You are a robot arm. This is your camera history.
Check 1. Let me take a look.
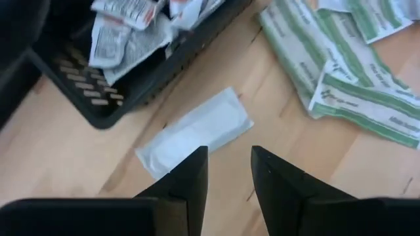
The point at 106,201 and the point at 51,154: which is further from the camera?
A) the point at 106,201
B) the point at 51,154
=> B
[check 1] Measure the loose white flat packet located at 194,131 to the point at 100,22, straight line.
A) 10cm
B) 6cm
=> A
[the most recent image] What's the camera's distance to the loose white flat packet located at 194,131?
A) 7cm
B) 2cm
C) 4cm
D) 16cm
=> D
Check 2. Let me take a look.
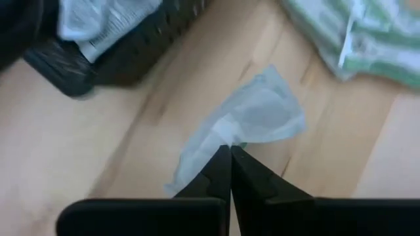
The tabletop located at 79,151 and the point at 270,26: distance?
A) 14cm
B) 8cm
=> A
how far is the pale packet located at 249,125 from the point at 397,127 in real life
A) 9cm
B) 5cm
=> A
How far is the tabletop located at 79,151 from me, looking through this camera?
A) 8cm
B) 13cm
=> B
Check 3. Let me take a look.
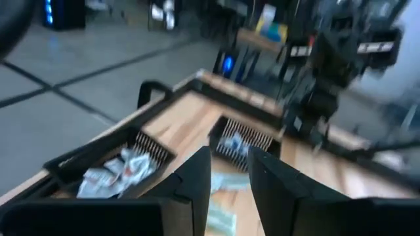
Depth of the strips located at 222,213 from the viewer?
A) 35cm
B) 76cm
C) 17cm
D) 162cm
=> A
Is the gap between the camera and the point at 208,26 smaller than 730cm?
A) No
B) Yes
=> B
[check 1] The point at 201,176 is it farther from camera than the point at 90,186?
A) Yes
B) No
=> B
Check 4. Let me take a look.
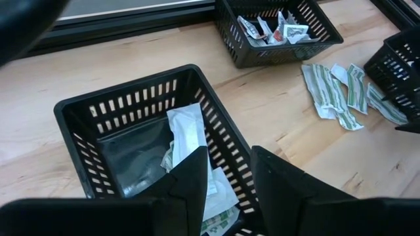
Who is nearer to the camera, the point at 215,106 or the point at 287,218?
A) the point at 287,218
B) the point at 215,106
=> A
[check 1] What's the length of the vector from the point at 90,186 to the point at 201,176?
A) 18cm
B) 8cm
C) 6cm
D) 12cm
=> D
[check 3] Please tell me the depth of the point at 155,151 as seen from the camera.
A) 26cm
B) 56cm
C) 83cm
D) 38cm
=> D
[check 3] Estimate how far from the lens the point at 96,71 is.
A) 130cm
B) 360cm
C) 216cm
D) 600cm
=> C
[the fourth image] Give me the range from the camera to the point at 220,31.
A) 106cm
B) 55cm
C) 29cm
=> C
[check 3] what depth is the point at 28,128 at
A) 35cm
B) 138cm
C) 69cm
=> B
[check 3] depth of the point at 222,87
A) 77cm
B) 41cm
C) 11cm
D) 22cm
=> A
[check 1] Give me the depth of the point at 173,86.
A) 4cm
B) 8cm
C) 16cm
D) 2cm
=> C
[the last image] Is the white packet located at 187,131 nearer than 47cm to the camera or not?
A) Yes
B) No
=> A
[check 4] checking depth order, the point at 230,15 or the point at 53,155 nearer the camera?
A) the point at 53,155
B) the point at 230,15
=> A
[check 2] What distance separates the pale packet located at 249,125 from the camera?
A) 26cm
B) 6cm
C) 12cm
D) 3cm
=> C
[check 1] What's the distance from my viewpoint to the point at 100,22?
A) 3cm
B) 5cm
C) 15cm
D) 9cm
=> C
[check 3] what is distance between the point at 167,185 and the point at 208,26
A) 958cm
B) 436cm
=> B
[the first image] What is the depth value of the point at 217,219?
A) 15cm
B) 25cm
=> A
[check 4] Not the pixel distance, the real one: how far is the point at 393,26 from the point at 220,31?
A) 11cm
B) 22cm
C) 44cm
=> C
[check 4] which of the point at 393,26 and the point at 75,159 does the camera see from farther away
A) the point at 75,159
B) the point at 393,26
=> B
